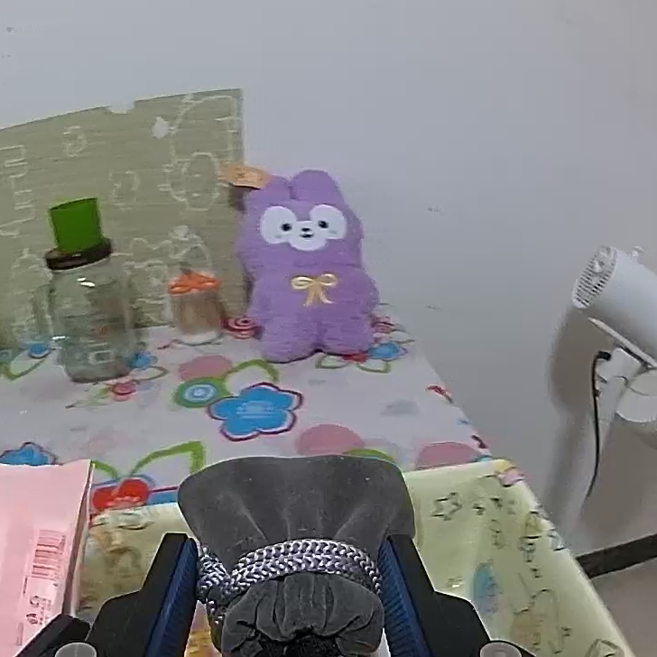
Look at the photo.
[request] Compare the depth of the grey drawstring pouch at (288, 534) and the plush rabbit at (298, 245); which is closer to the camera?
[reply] the grey drawstring pouch
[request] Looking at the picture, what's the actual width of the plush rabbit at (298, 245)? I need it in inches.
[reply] 4.7 inches
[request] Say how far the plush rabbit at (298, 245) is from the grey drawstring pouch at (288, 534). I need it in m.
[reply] 0.484 metres
